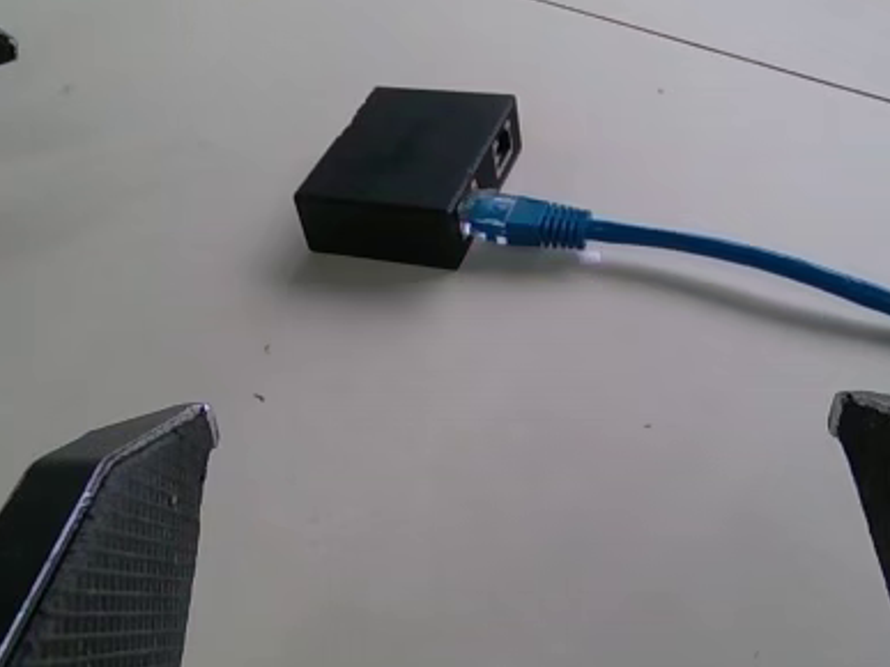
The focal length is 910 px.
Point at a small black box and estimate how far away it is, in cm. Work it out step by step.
Position in the image: (380, 198)
Edge pixels: (320, 161), (501, 185)
Size in the image = √((501 - 320)² + (185 - 161)²) = 183 px
Actual size ≈ 5.0 cm
Distance = focal length · actual size / size in the image = 910 · 5.0 / 183 = 24.9 cm
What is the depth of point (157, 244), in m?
0.27
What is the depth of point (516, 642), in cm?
15.5
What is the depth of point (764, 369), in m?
0.19
